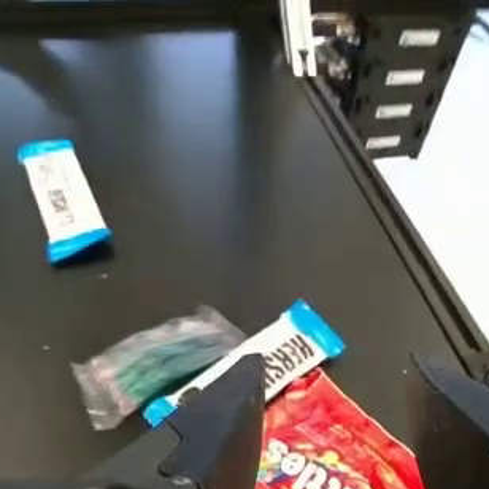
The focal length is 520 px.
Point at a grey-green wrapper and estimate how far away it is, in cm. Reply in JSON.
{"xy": [153, 358], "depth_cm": 22.7}
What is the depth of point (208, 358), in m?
0.23
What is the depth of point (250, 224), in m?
0.30
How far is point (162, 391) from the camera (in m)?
0.22
